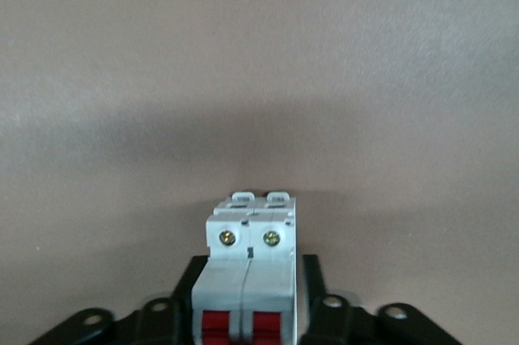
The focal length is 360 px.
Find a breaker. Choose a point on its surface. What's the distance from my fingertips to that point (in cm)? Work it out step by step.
Where the fingertips would meet: at (254, 273), depth ≈ 16.4 cm
Breaker: at (249, 277), depth ≈ 13.1 cm
Ahead = object depth − fingertip depth = 13.1 − 16.4 = -3.3 cm
Right of the fingertips ≈ 0.0 cm
Down from the fingertips ≈ -1.1 cm
Straight-line distance = √(ahead² + right² + down²) = √((-3.3)² + 0.0² + (-1.1)²) = 3.5 cm
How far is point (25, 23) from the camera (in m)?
0.176
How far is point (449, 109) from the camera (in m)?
0.168
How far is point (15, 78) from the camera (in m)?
0.181
